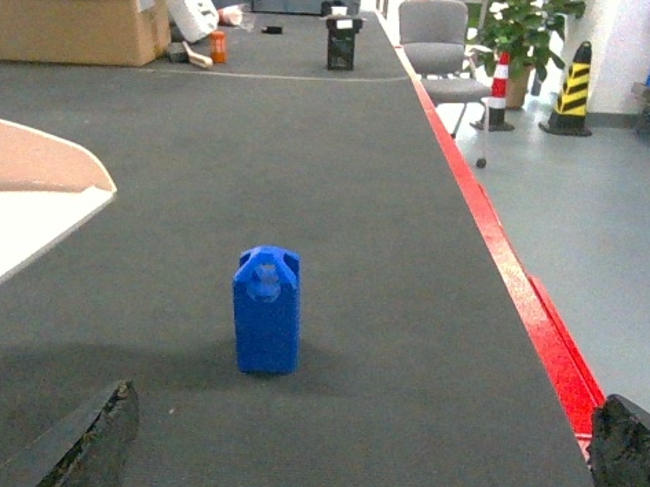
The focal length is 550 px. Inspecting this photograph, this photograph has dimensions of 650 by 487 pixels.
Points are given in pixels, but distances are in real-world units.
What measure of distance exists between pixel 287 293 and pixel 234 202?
0.36 m

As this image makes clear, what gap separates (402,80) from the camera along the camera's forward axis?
4.770ft

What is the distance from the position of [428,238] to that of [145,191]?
15.10 inches

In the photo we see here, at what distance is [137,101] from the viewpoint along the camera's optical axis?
1.18 metres

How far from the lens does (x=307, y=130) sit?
1.04 m

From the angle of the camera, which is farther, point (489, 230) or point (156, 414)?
point (489, 230)

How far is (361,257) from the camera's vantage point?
603mm

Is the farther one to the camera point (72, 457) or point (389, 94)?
point (389, 94)

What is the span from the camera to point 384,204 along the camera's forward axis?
29.51 inches

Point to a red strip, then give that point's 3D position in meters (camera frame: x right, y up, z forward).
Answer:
[492,245], at (0.193, -0.003, 0.647)

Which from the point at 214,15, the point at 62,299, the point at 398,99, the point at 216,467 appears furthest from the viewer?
the point at 214,15

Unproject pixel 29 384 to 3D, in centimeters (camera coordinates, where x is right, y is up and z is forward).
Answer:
(-21.9, -10.5, 39.8)

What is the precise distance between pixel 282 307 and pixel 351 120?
2.549 ft

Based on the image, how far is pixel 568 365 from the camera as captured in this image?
1.461 ft

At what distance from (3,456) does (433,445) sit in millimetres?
278

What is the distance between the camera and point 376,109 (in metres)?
1.18

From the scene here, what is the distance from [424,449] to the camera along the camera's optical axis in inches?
14.13

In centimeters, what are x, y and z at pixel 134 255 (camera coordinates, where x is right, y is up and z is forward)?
(-20.4, -1.3, 58.6)
